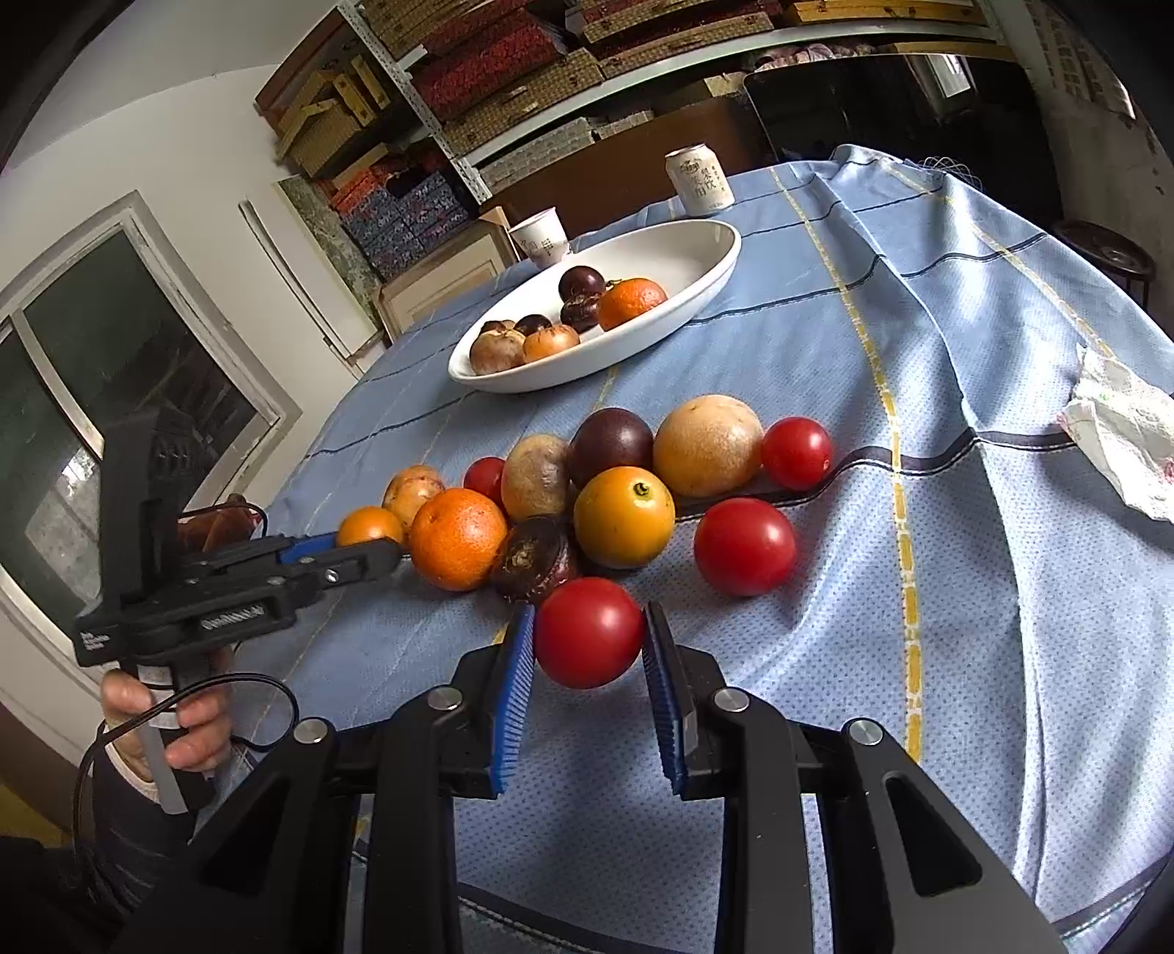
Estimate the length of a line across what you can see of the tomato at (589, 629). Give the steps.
Real span ≈ 3.1 cm
Edge pixels: (589, 577), (589, 689)
Span in pixels = 689 − 577 = 112 px
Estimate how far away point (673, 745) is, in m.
0.07
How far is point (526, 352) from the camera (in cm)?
28.1
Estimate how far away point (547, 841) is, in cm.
10.4
